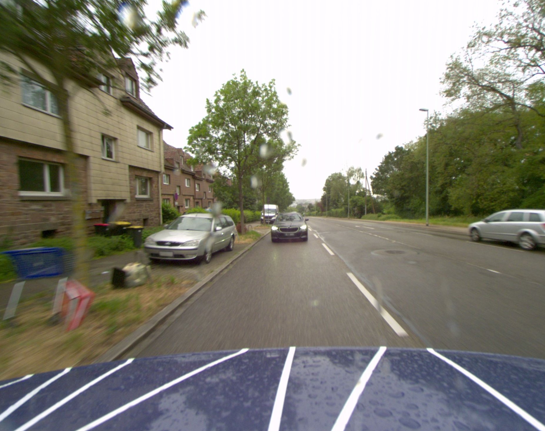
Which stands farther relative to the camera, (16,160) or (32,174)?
(32,174)

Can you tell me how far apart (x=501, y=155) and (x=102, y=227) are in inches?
1130

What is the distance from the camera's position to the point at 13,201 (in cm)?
852

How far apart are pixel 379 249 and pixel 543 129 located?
70.8 ft

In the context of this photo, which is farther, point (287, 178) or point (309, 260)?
point (287, 178)

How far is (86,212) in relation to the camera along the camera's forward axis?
446 inches

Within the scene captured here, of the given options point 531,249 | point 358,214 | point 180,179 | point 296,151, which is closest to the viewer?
point 531,249

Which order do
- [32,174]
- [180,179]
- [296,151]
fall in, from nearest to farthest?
[32,174]
[296,151]
[180,179]

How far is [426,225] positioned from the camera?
2583 centimetres

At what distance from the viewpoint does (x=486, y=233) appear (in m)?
10.8

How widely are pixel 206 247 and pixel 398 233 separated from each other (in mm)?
14716

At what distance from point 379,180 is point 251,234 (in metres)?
45.8

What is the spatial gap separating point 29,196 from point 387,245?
44.0 ft

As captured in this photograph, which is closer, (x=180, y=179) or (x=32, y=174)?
(x=32, y=174)

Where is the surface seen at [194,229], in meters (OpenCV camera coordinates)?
(-2.52, 0.46, 9.10)

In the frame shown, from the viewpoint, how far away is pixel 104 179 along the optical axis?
1209cm

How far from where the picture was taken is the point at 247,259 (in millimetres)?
9637

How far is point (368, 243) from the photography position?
497 inches

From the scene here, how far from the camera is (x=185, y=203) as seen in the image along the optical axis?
34.8 meters

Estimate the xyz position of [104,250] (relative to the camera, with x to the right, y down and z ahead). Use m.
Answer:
(-5.76, 1.20, 9.79)

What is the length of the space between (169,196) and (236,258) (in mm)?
23119

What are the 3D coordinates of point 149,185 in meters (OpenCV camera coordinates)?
(-7.14, -1.77, 16.34)

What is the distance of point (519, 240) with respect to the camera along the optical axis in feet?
29.5
